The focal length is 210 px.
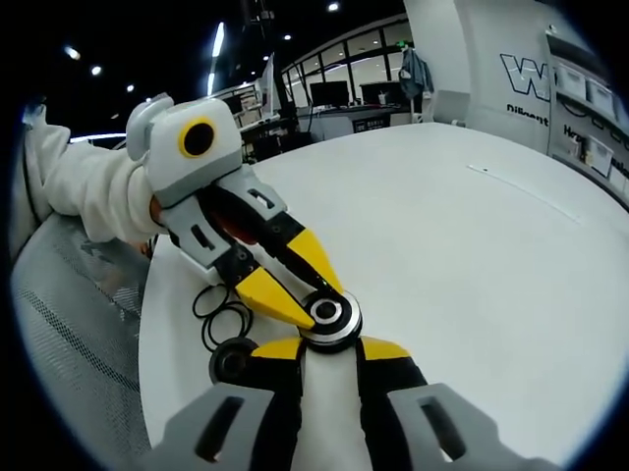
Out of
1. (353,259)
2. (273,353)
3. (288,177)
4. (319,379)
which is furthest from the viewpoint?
(288,177)

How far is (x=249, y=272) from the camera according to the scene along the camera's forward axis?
0.11 metres

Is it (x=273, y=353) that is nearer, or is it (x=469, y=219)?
(x=273, y=353)

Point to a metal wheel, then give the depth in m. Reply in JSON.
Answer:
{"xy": [329, 314], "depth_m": 0.120}

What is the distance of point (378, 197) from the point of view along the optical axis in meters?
0.26

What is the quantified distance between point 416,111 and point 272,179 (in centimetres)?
239.7

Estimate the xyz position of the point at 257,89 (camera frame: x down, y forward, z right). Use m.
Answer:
(-3.910, 4.097, -1.755)

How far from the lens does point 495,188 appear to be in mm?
239

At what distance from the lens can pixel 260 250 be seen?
215mm

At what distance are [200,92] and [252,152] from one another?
9.055ft

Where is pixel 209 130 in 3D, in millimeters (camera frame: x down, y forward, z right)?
(-75, 109, -77)

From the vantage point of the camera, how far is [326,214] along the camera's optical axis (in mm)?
249

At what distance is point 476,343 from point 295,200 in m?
0.27

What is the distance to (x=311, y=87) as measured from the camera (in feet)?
7.07

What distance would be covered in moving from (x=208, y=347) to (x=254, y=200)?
0.12m

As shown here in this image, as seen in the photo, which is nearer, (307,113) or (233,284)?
(233,284)

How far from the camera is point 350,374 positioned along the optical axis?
10.4cm

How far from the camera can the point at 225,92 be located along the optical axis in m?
3.98
